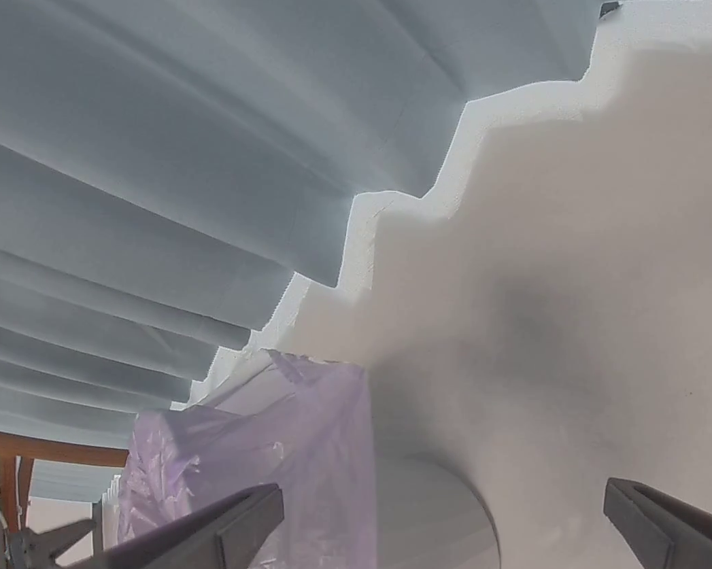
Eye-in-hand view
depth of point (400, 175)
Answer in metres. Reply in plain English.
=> The depth of point (400, 175) is 0.400 metres.
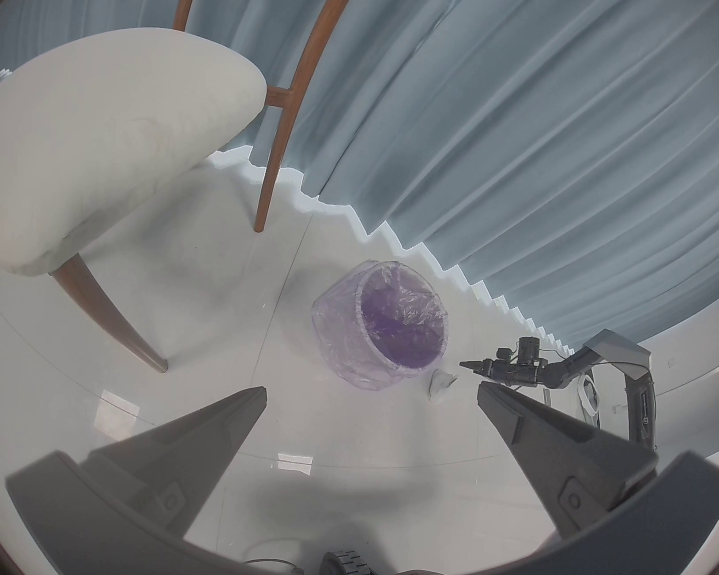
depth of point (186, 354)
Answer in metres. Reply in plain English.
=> The depth of point (186, 354) is 0.411 metres.
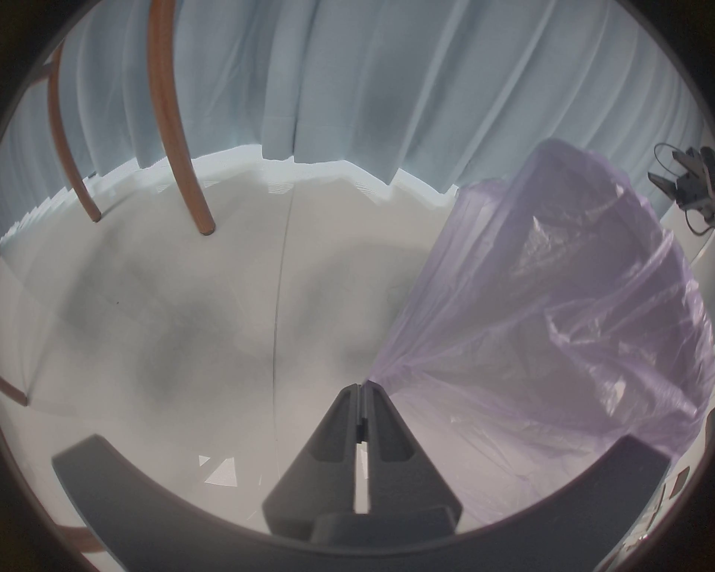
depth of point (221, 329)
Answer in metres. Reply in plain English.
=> The depth of point (221, 329) is 0.194 metres.
